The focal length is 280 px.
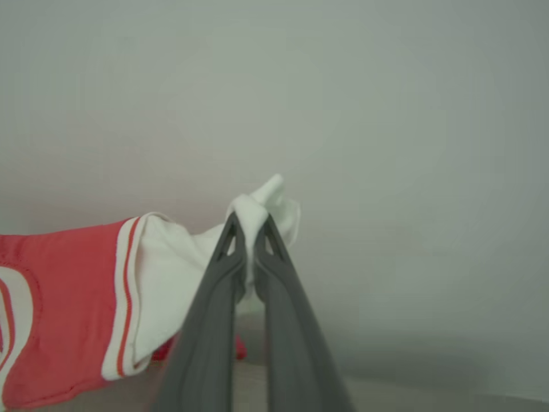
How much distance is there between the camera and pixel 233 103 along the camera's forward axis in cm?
23.9

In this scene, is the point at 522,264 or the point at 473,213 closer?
the point at 473,213

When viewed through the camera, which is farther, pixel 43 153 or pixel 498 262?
pixel 498 262

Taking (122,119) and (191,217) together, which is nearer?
(122,119)

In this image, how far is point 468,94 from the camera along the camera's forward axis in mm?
231

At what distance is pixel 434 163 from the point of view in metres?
0.265

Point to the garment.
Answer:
[54,275]

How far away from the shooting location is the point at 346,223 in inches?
12.15

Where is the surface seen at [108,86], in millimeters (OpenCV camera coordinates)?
(-146, -106, 231)

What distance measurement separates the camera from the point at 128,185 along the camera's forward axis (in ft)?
0.957

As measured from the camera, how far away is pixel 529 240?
0.311m

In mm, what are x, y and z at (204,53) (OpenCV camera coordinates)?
(-56, -122, 216)

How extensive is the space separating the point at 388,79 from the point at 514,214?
0.195 metres

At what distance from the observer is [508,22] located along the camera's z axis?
0.202m

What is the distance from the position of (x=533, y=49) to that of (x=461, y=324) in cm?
33.7

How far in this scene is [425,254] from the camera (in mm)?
330

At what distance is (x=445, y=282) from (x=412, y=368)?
17.3 cm

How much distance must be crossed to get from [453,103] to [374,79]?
0.068 m
